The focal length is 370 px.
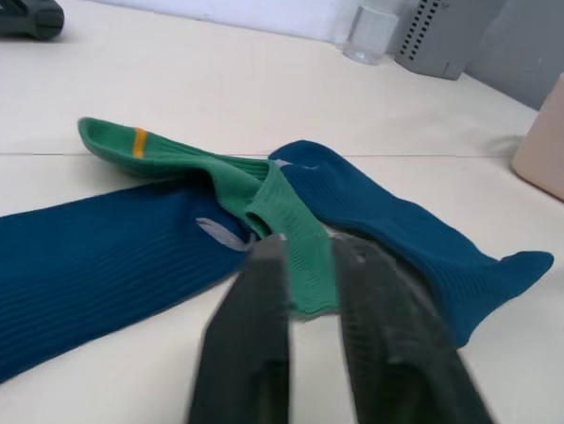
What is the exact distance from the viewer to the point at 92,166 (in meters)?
0.22

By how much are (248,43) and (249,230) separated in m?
0.43

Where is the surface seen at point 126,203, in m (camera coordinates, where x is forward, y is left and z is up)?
(0.191, 0.080, 0.004)

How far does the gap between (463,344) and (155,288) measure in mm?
145

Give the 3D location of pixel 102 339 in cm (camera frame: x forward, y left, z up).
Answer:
(14.1, 6.8, -4.8)

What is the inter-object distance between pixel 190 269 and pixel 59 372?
6.3 cm

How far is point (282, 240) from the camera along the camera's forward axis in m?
0.09

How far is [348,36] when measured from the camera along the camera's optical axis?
0.65 meters

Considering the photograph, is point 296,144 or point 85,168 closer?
point 85,168

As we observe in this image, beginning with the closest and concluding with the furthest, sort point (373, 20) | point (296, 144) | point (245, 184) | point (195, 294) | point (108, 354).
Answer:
point (108, 354), point (195, 294), point (245, 184), point (296, 144), point (373, 20)

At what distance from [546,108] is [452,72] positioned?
0.39 m

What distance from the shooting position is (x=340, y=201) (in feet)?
0.81

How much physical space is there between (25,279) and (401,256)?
6.97 inches

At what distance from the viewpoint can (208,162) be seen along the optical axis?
7.58 inches

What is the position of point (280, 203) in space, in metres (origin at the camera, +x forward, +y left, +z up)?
(0.205, 0.001, 0.005)

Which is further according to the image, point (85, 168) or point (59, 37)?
point (59, 37)

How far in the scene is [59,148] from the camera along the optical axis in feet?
0.74

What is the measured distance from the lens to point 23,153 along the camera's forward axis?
21.2 cm

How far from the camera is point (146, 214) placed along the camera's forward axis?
0.18 metres

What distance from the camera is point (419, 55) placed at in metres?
0.66

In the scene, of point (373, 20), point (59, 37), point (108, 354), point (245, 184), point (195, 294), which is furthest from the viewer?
point (373, 20)

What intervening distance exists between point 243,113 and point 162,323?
0.23 meters

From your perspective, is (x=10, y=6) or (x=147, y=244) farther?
(x=10, y=6)
